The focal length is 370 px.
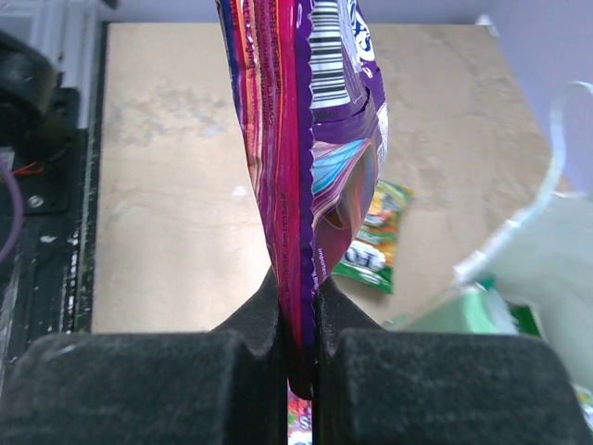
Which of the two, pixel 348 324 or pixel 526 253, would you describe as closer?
pixel 348 324

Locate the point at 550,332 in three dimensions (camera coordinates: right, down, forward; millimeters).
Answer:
(274, 116, 397)

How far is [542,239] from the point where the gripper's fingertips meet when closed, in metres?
0.248

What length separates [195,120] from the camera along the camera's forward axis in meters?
0.535

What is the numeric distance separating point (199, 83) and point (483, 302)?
0.515 meters

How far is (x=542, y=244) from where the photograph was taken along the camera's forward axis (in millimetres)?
303

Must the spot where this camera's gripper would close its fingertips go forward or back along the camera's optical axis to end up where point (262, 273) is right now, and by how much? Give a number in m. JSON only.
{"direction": "forward", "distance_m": 0.303}

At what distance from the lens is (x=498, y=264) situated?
334mm

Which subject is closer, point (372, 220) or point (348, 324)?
point (348, 324)

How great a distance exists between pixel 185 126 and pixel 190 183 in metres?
0.096

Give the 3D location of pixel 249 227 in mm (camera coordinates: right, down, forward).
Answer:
(-69, 0, 475)

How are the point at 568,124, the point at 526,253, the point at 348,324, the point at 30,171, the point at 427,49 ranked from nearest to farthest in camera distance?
the point at 348,324 < the point at 526,253 < the point at 30,171 < the point at 568,124 < the point at 427,49

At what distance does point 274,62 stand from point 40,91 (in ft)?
1.386

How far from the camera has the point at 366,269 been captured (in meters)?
0.452

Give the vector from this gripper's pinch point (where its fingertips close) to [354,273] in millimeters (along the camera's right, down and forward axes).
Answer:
(65, 40, 299)

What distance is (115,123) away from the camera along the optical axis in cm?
51.5

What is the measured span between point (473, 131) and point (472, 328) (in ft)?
1.577

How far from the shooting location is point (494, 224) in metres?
0.527

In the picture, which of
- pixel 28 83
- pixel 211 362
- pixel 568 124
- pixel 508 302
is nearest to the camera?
pixel 211 362

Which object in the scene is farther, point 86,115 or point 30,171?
point 86,115

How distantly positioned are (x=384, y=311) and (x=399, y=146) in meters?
0.258

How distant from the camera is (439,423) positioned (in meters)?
0.030

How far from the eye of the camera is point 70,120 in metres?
0.499

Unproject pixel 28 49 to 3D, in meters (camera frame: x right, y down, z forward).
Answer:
(-0.291, -0.188, 0.381)

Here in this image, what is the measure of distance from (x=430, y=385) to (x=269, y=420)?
1.53 inches

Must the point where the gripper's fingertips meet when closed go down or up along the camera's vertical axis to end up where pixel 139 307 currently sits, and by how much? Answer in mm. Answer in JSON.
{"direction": "down", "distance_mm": 76}

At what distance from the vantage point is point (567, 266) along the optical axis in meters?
0.330
